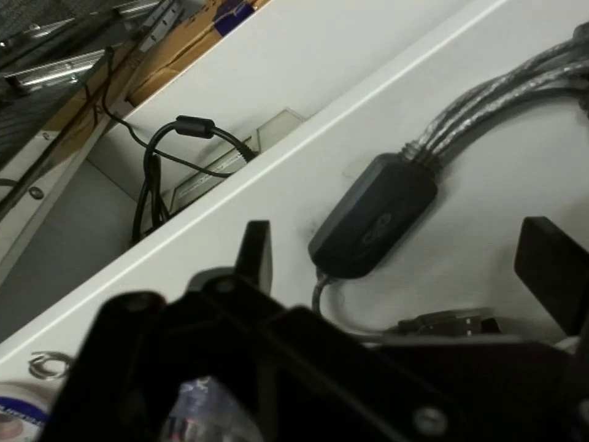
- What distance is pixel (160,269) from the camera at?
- 0.197 meters.
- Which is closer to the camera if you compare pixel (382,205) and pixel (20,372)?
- Pixel (382,205).
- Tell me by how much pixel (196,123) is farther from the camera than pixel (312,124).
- 0.243 meters.
